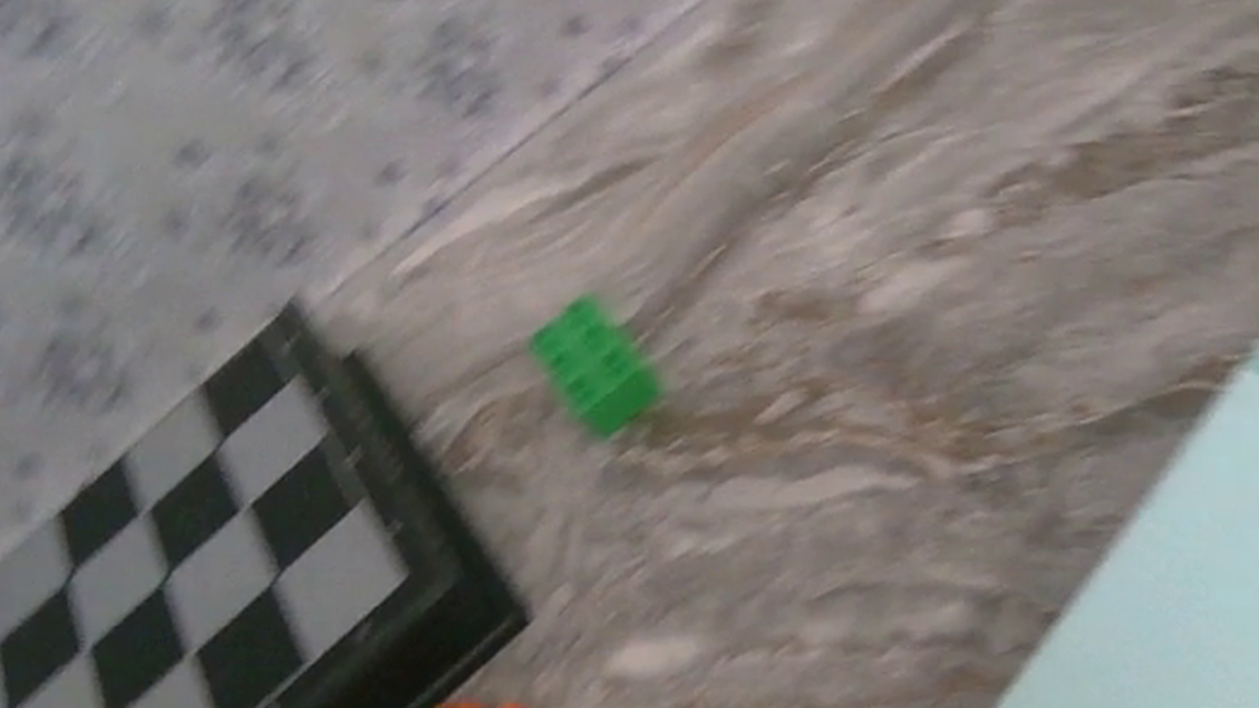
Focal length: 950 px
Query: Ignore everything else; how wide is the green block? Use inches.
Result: The green block is roughly 1.3 inches across.
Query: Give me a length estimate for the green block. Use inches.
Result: The span of the green block along its longest direction is 2.0 inches.
